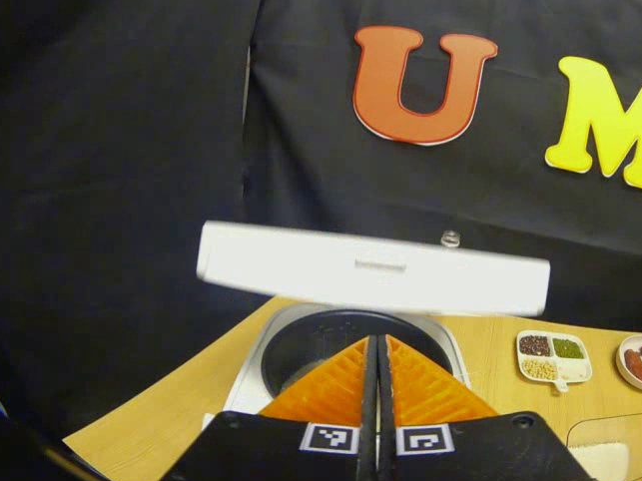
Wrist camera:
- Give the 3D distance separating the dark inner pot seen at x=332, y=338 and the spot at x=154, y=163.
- roughly 51.4 centimetres
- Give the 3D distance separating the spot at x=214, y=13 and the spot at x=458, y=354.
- roughly 81.7 centimetres
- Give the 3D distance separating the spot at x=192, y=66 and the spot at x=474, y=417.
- roughly 73.2 centimetres
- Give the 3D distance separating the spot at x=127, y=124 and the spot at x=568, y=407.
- roughly 93.7 centimetres
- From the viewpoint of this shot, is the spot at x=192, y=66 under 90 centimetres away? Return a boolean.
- True
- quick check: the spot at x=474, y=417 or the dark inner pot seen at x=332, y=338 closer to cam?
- It looks like the spot at x=474, y=417 is nearer.
